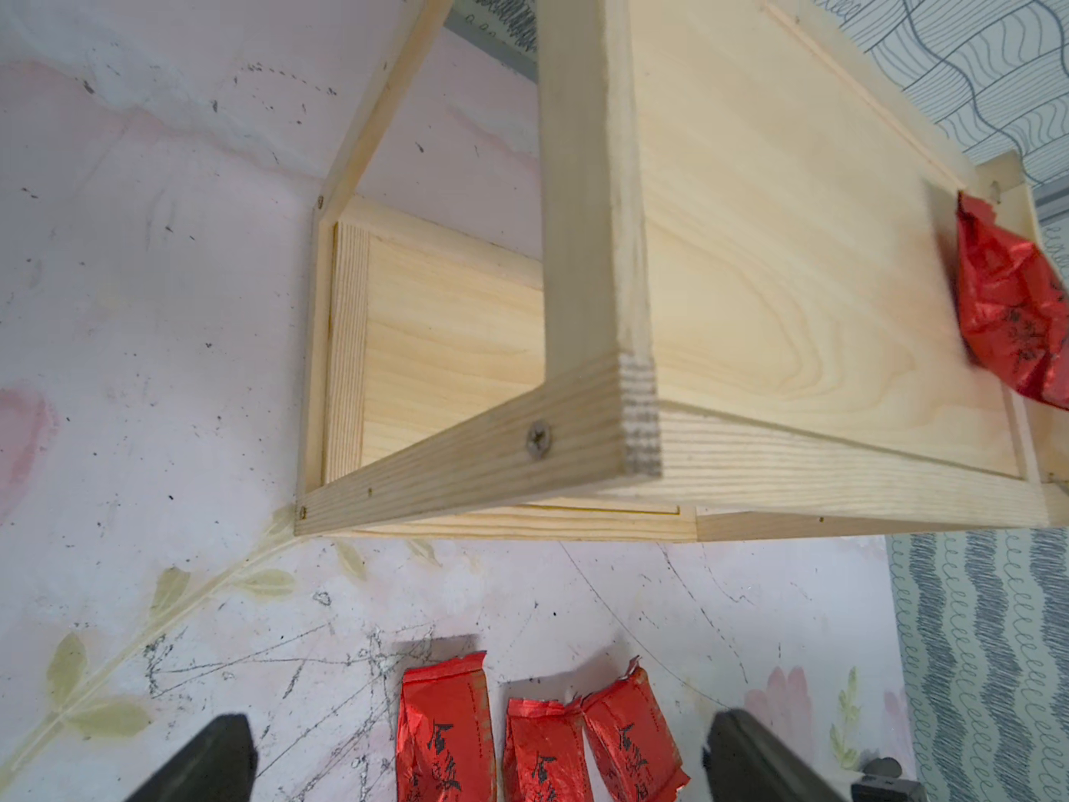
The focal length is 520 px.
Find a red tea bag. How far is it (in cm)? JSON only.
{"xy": [446, 751], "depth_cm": 27.3}
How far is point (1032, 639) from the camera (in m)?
0.566
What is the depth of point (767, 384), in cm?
14.2
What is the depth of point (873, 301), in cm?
18.8
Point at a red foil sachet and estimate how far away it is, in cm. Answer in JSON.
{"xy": [1015, 305], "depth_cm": 21.8}
